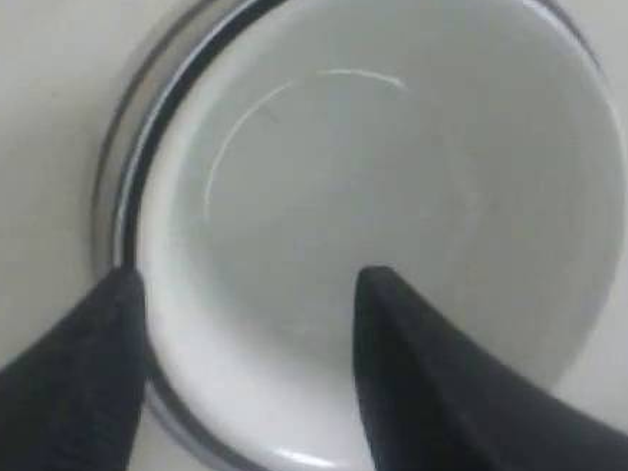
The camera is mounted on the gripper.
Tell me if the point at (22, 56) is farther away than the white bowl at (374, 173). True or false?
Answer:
False.
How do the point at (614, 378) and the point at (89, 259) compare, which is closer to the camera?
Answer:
The point at (89, 259).
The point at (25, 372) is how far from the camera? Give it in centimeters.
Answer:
About 8.5 cm.
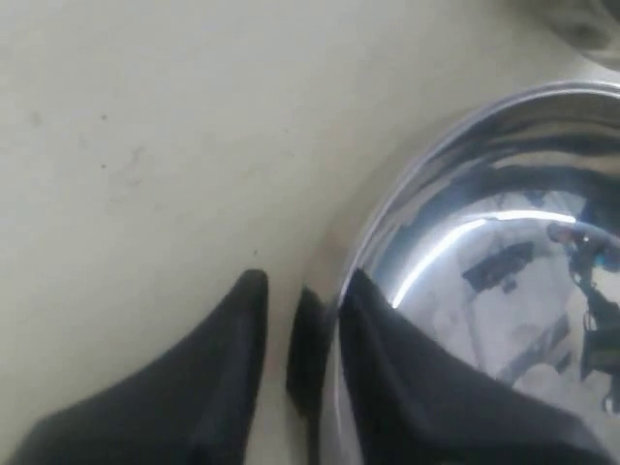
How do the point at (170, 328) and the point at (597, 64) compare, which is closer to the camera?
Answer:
The point at (170, 328).
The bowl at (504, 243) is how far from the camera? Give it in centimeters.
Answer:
About 16.2 cm.
